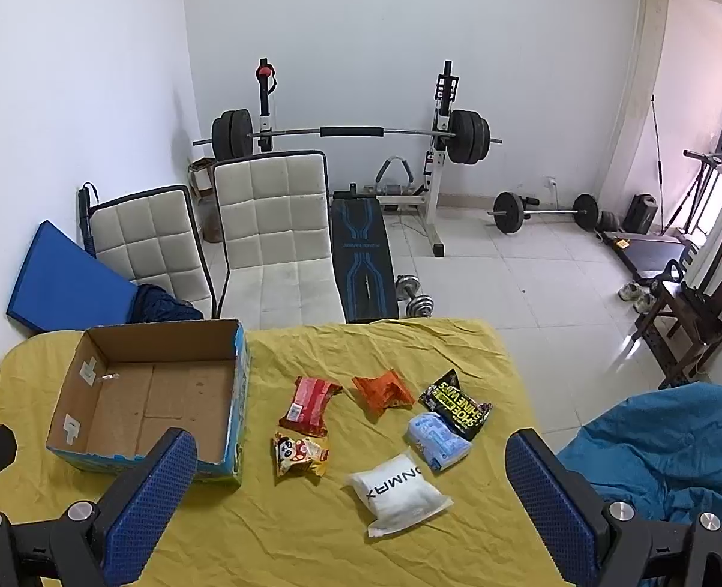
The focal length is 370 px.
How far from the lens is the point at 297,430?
55.6 centimetres

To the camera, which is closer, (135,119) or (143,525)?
(143,525)

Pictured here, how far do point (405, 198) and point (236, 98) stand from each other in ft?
4.02

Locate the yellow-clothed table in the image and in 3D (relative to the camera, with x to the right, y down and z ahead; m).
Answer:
(294,566), at (-0.089, 0.369, 0.396)

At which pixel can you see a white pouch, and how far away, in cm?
[399, 494], 44.3 cm

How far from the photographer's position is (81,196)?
90.0cm

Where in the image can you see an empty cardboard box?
[72,446]

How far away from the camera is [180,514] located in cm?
43.2

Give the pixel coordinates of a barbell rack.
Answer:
(354,132)

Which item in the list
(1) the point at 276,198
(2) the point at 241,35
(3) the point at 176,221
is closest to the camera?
(3) the point at 176,221

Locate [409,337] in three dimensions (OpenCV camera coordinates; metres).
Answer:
(0.094, 0.083, 0.706)

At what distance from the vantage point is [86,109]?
0.86 metres

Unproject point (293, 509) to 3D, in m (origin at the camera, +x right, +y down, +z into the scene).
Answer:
(-0.097, 0.309, 0.459)

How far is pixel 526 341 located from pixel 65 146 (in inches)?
79.57

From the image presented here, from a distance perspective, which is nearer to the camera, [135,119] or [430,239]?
[135,119]

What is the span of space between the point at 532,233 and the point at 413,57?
4.621ft

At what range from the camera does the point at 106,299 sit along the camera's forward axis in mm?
922

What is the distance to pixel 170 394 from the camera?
0.58 meters

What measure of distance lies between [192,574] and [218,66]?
89.37 inches

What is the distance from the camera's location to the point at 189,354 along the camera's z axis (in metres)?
0.61

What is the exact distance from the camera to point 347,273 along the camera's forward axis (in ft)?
5.63

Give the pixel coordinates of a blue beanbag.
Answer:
(684, 458)
